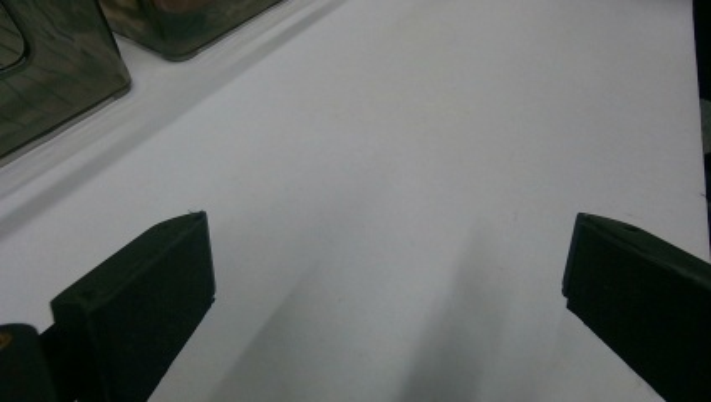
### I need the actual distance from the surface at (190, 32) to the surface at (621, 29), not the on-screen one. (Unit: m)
0.301

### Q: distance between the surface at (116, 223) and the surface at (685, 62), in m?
0.353

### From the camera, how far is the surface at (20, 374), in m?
0.045

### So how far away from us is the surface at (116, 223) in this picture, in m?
0.136

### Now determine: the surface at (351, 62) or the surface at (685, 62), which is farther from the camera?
surface at (685, 62)

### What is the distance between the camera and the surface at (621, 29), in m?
0.271

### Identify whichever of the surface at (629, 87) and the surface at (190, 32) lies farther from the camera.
surface at (629, 87)

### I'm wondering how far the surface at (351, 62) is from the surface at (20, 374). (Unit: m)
0.200

